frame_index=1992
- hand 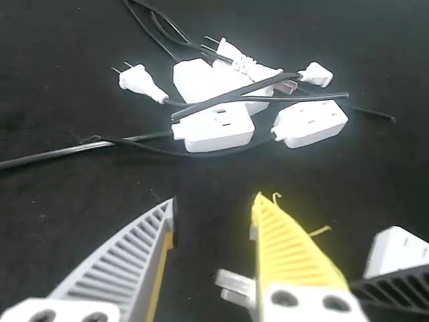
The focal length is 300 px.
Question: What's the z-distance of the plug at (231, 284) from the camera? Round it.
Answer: 17 cm

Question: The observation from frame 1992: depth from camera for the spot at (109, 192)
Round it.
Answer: 19 cm

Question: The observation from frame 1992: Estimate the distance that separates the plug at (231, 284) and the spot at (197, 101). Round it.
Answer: 13 cm

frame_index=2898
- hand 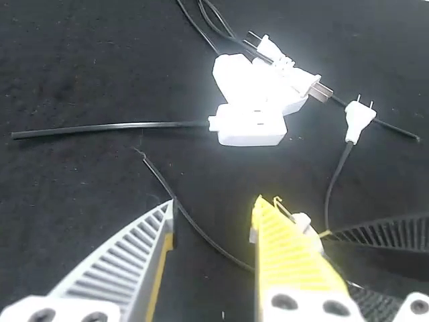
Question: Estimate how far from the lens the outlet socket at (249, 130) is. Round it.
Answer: 22 cm

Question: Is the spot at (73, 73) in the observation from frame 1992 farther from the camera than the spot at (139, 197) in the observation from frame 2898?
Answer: yes

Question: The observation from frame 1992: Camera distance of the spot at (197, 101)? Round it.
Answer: 23 cm

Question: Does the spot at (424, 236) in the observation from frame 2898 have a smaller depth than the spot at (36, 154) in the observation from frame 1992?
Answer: yes

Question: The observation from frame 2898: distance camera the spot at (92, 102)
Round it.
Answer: 23 cm

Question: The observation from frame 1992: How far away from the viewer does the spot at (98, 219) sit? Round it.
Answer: 18 cm

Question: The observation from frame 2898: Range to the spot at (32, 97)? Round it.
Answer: 22 cm

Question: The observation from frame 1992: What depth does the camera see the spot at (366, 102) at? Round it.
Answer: 28 cm

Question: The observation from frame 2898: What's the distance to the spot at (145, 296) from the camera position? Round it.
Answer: 9 cm

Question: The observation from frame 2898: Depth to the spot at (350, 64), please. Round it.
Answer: 31 cm

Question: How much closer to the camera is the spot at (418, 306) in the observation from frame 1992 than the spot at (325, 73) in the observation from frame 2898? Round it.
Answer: 20 cm

